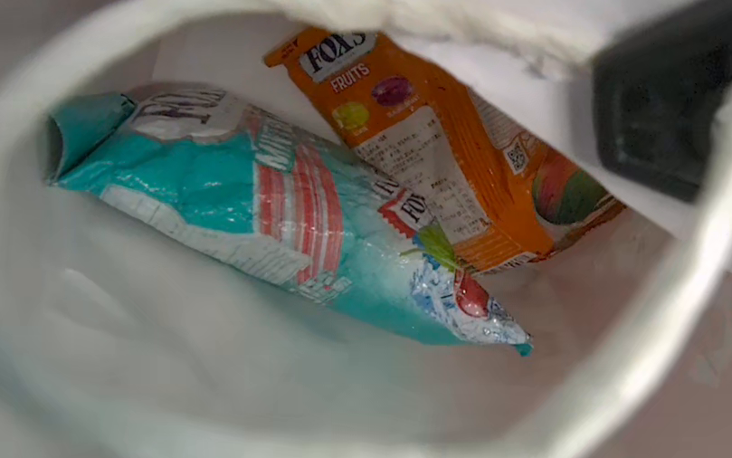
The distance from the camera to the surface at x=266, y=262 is 22 centimeters.
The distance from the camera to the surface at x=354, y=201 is 23 centimeters.
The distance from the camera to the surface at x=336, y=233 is 22 centimeters.
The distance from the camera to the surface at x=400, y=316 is 23 centimeters.
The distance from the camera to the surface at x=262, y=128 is 22 centimeters.
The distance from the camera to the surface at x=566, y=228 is 24 centimeters.
